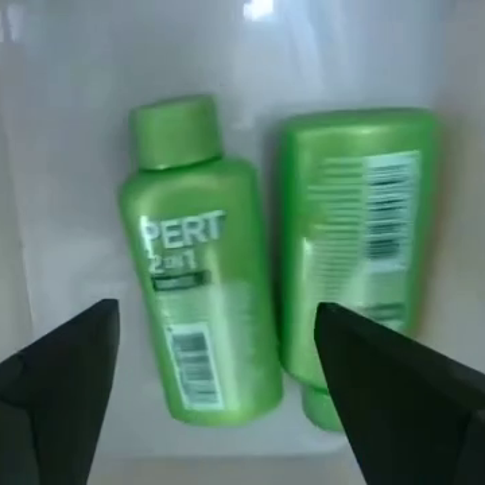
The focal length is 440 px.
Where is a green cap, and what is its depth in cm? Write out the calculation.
Pixel: (174, 125)
Edge pixels: (135, 140), (217, 125)
Size in the image = √((217 - 135)² + (140 - 125)²) = 83 px
Real size ≈ 2.1 cm
Depth = focal length · real size / size in the image = 440 · 2.1 / 83 = 11.1 cm
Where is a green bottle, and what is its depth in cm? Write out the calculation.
Pixel: (190, 201)
Edge pixels: (136, 271), (265, 253)
Size in the image = √((265 - 136)² + (271 - 253)²) = 130 px
Real size ≈ 3.5 cm
Depth = focal length · real size / size in the image = 440 · 3.5 / 130 = 11.8 cm
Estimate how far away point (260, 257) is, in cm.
11.8
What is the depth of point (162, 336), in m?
0.12
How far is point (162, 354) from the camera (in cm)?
12.8
